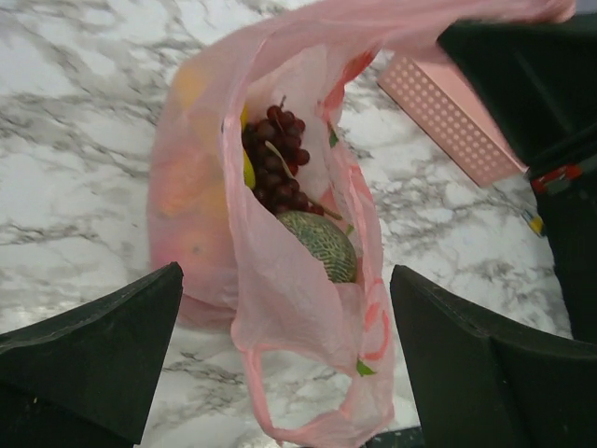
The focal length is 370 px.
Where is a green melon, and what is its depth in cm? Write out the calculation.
Pixel: (324, 244)
Edge pixels: (298, 211), (355, 277)
Span in pixels = √((355 - 298)² + (277 - 211)²) = 87 px
True span ≈ 8.6 cm
Distance from the camera = focal length × true span / span in pixels = 370 × 8.6 / 87 = 36.6 cm
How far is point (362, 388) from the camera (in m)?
0.29
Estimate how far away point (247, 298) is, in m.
0.27
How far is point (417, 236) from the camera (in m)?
0.55
